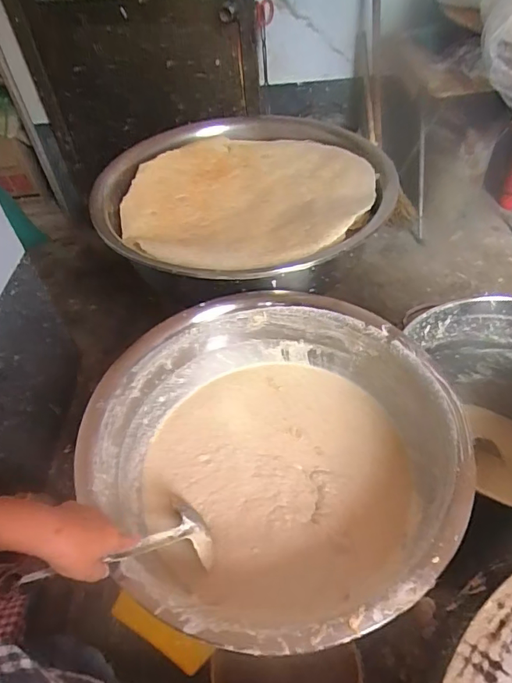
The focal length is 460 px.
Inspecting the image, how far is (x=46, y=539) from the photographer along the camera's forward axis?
0.44 m

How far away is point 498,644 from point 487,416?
0.92 meters

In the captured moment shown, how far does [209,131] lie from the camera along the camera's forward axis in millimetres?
1286

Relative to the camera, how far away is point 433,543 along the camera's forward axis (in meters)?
0.57

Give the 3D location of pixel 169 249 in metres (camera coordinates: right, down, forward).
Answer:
(-0.173, -0.185, 0.923)

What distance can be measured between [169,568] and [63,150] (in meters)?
2.13

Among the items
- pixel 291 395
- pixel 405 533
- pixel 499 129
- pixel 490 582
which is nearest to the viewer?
pixel 490 582

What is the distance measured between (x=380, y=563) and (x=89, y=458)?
440mm

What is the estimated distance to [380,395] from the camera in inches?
33.25

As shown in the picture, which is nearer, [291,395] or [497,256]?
[291,395]

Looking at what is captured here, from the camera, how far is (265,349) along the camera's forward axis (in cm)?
92.3

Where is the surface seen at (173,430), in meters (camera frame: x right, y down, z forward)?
(-0.151, 0.163, 0.847)

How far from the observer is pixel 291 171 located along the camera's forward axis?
1198 mm

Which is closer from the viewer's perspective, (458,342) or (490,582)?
(490,582)

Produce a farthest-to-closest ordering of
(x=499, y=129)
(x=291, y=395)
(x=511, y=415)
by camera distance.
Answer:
(x=499, y=129), (x=511, y=415), (x=291, y=395)

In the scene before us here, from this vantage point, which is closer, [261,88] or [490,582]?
[490,582]

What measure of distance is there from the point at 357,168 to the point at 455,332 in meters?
0.46

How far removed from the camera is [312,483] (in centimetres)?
75.4

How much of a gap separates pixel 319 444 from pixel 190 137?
0.90 meters

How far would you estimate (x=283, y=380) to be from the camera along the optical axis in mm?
903

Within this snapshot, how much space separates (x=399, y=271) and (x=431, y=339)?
0.82m

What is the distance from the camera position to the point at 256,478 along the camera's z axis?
0.77 m

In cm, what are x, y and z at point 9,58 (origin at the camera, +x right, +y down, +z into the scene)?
(-107.1, -122.7, 199.9)
